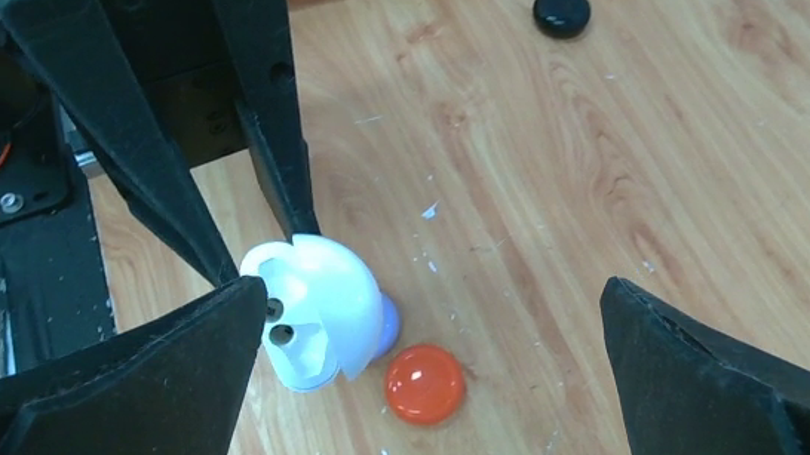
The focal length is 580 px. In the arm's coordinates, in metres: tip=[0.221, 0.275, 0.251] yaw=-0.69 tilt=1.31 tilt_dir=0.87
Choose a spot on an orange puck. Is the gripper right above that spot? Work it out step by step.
Orange puck: at (423, 377)
Going straight down, the gripper lands at: (431, 406)
Error right in the image: about -0.005 m
Error up in the image: about 0.018 m
Image right, in the arm's axes = (cos(yaw), sin(yaw)) = (cos(-0.69), sin(-0.69)) = (0.771, -0.637)
Image up, in the arm's axes = (-sin(yaw), cos(yaw)) = (0.637, 0.771)
Move = error right * image right + error up * image up = -0.005 * (0.771, -0.637) + 0.018 * (0.637, 0.771) = (0.008, 0.017) m
New position = tip + move = (0.221, 0.275) + (0.008, 0.017) = (0.229, 0.292) m
Distance to move = sqrt(0.008^2 + 0.017^2) = 0.019 m
Lined up (within 0.02 m)? 0.019 < 0.02, so yes
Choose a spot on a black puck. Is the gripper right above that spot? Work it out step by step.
Black puck: at (561, 9)
Going straight down, the gripper lands at: (431, 406)
Error right in the image: about 0.101 m
Error up in the image: about 0.316 m
Image right, in the arm's axes = (cos(yaw), sin(yaw)) = (cos(-0.69), sin(-0.69)) = (0.771, -0.637)
Image up, in the arm's axes = (-sin(yaw), cos(yaw)) = (0.637, 0.771)
Move = error right * image right + error up * image up = 0.101 * (0.771, -0.637) + 0.316 * (0.637, 0.771) = (0.279, 0.179) m
New position = tip + move = (0.221, 0.275) + (0.279, 0.179) = (0.500, 0.454) m
Distance to move = sqrt(0.279^2 + 0.179^2) = 0.331 m
Lined up (within 0.02 m)? 0.331 >= 0.02, so no
